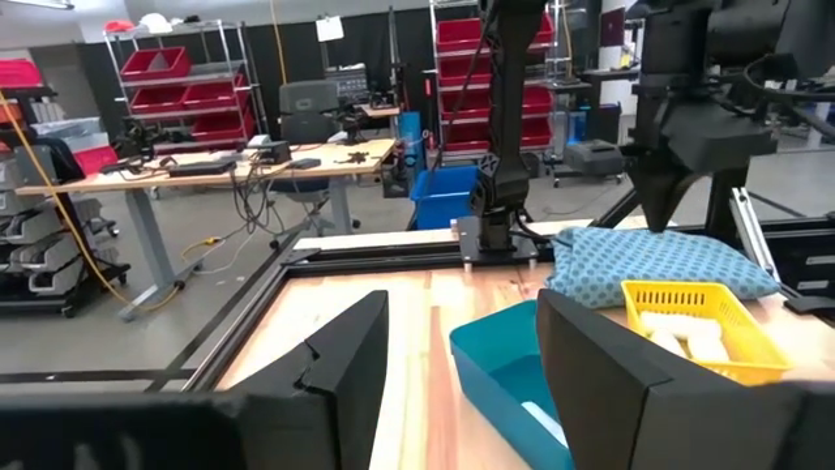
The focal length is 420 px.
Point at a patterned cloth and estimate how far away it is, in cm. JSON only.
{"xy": [604, 256], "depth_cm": 57.7}
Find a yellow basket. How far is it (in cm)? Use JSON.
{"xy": [697, 299], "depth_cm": 50.5}
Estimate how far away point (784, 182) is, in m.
3.270
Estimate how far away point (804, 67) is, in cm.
29.7
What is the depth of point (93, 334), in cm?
220.0
